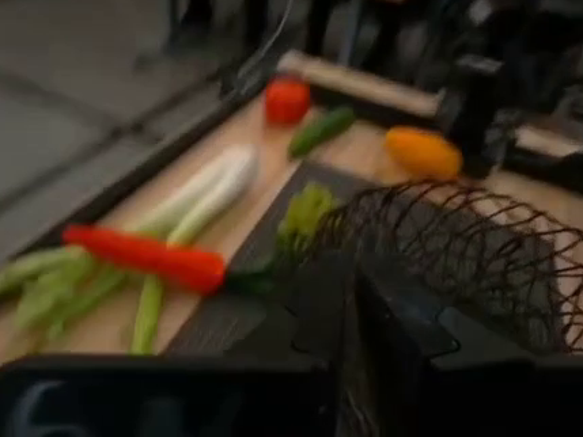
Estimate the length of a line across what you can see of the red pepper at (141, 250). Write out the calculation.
Physical size ≈ 14.4 cm
Edges: (69, 226), (224, 278)
Apparent size = √((224 − 69)² + (278 − 226)²) = 163 px
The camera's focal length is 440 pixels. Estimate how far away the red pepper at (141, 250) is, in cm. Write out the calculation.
Distance from the camera = focal length × physical size ÷ apparent size = 440 × 14.4 ÷ 163 = 38.9 cm
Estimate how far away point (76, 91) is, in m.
2.352
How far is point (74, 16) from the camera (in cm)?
315.6
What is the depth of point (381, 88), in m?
0.891
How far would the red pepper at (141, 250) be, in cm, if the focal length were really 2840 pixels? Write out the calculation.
Distance from the camera = focal length × physical size ÷ apparent size = 2840 × 14.4 ÷ 163 = 250.9 cm
